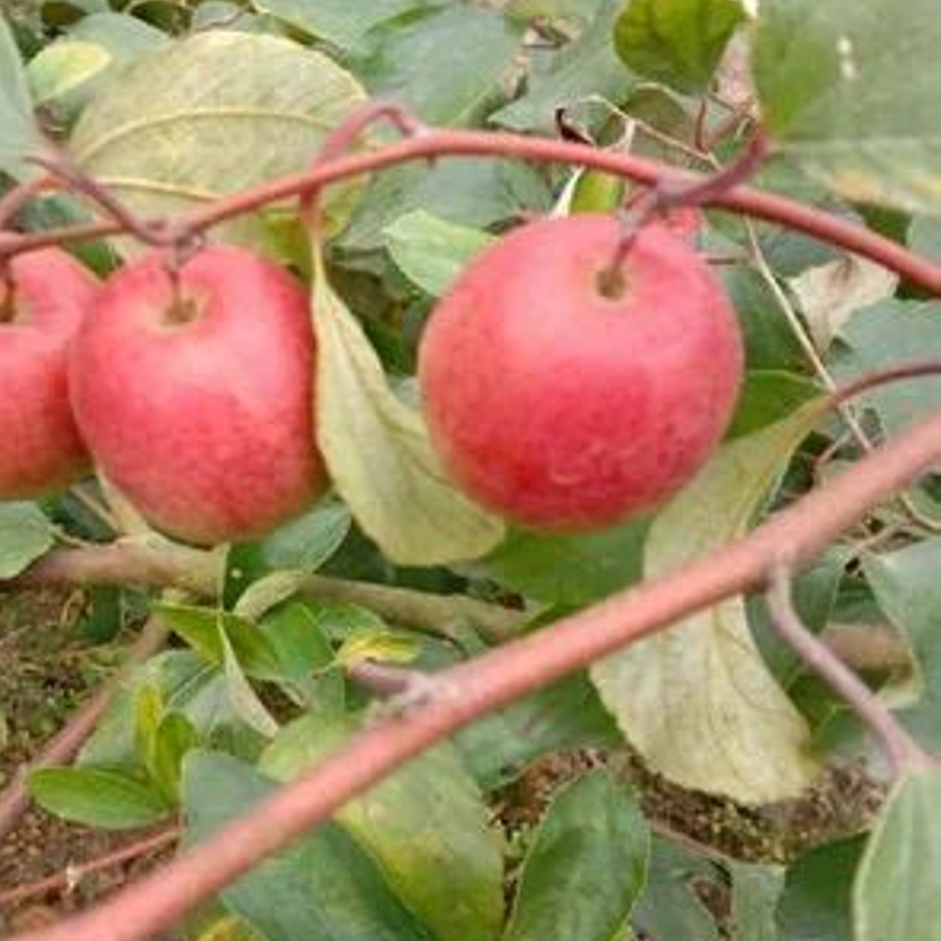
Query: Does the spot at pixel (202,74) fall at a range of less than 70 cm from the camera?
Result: Yes
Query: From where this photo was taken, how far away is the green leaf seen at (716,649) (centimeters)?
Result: The green leaf seen at (716,649) is at a depth of 39.0 cm.
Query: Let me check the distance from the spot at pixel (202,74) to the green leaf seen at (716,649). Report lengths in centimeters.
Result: Going straight from the spot at pixel (202,74) to the green leaf seen at (716,649) covers 10.7 cm.
